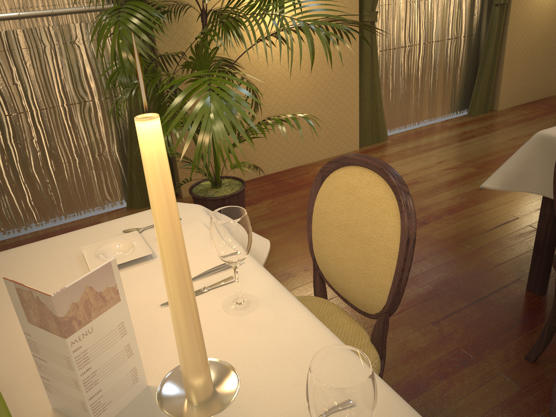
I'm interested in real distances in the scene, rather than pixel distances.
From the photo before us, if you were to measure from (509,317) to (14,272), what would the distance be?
193cm

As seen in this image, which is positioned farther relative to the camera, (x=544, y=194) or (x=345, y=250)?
(x=544, y=194)

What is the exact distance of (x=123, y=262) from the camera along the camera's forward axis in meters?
1.24

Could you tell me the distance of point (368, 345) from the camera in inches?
53.1

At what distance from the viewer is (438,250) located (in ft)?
8.70

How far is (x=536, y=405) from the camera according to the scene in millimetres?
1682

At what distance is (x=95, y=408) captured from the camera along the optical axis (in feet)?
2.56

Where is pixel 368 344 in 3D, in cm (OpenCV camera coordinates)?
(25, 38, 135)

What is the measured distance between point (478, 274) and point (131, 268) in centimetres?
182

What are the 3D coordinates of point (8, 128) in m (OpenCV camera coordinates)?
(-1.68, -0.50, 3.00)

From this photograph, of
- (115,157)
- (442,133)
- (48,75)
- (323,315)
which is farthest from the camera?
(442,133)

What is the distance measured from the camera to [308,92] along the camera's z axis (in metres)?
3.80

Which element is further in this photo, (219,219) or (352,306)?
(352,306)

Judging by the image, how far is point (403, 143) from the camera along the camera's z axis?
433cm

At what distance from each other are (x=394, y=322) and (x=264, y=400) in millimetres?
1426

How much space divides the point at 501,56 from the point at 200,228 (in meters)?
4.54

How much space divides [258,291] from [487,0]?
15.5ft

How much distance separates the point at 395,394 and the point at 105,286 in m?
0.52

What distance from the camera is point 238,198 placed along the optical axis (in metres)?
2.88

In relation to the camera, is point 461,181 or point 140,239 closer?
point 140,239

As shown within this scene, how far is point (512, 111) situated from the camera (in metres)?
4.98

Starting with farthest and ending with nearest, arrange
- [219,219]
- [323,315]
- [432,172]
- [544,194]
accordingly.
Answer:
[432,172] > [544,194] > [323,315] > [219,219]

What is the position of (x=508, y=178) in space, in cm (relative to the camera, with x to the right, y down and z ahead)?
(99, -13, 208)
